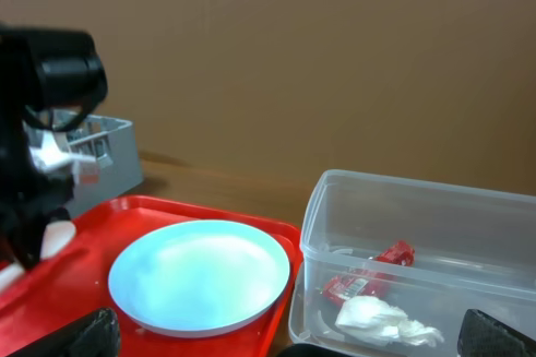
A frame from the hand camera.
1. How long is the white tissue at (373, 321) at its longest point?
Roughly 2.8in.
